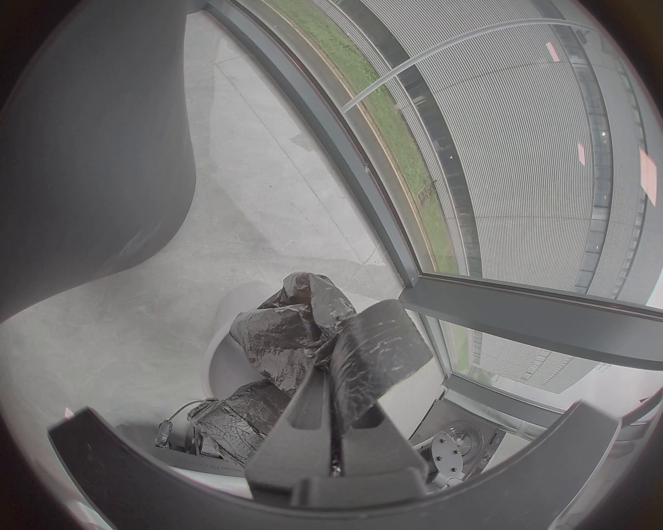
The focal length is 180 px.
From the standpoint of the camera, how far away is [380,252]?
65.0 centimetres

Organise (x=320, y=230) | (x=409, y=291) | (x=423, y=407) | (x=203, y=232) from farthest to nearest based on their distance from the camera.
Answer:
(x=423, y=407)
(x=409, y=291)
(x=320, y=230)
(x=203, y=232)

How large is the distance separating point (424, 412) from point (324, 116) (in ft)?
7.37

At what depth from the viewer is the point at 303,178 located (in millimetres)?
459

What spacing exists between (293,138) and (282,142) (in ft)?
0.12

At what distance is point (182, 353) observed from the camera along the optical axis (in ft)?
1.08

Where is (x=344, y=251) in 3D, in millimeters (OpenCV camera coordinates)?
(40, -45, 560)

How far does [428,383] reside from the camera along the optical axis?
46.07 inches

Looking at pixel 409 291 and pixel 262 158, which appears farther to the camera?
pixel 409 291

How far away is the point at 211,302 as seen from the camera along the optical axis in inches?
14.37

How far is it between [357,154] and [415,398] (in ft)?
5.17

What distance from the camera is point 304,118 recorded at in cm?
43.1

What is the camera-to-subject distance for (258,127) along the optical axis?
0.37 metres

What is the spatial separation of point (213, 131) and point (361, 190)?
0.44m

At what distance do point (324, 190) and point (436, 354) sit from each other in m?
1.32

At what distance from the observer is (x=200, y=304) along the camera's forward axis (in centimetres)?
35.2

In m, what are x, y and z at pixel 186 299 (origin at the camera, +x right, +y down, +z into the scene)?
(-0.326, 0.076, 0.333)

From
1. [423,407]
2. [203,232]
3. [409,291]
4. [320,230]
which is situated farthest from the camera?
[423,407]

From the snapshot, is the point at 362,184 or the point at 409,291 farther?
the point at 409,291

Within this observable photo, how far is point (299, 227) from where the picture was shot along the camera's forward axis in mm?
471

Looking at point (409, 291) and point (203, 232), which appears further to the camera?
point (409, 291)

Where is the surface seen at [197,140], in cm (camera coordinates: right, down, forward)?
(-30.9, -29.0, 29.8)

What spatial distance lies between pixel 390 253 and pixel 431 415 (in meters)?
1.88
